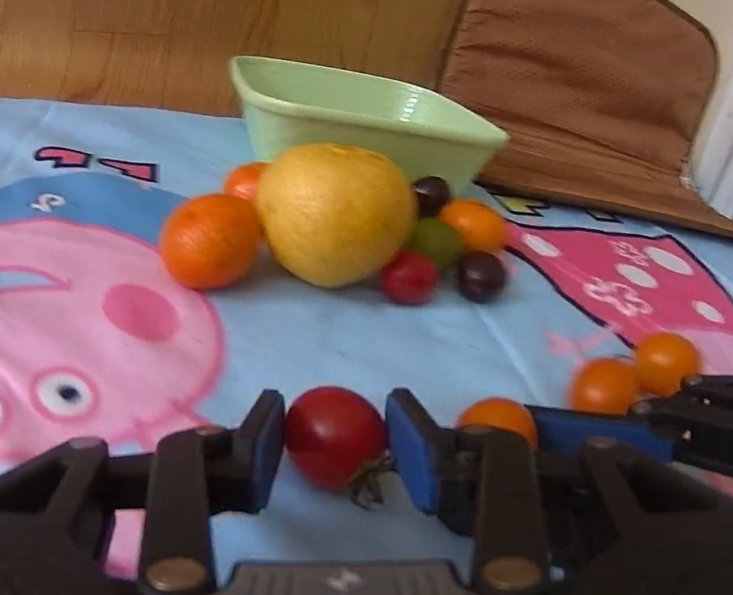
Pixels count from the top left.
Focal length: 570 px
Prompt: How far from the camera would you say the point at column 596, row 87 is?
A) 100.5 inches B) 46.1 inches C) 21.2 inches D) 9.7 inches
Response: C

Prompt: How far from the camera would you say the point at column 593, row 171 is?
A) 40.1 inches B) 20.9 inches
Response: B

Prompt: How far from the camera would you say the point at column 222, row 321 is?
A) 8.3 inches B) 28.1 inches C) 15.3 inches D) 4.5 inches
Response: A

Prompt: How far from the camera would you say the point at column 107, row 11 is?
A) 8.2 inches B) 15.5 inches
Response: B

Prompt: How far from the camera would you say the point at column 616, row 343 is?
A) 10.6 inches B) 15.7 inches
Response: A

Prompt: How far from the camera would you say the point at column 31, row 452 is?
A) 5.5 inches B) 2.9 inches
Response: A

